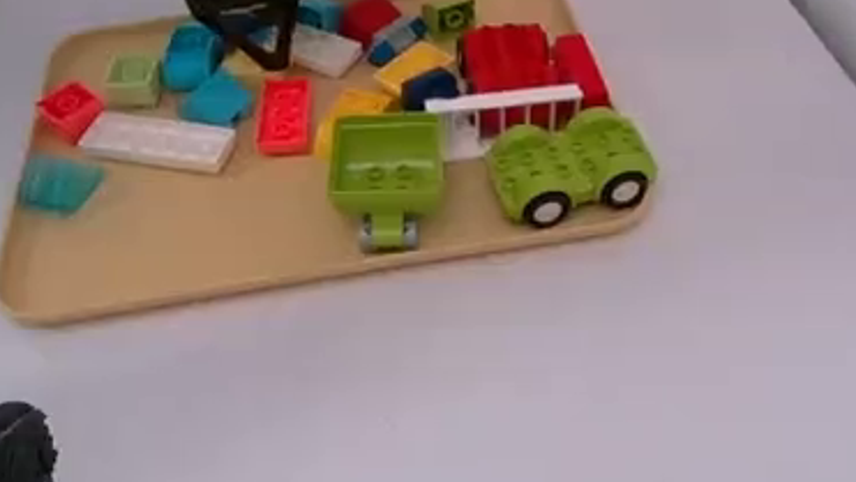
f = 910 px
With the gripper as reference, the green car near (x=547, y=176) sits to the right.
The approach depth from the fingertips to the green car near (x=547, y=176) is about thirty-nine centimetres.
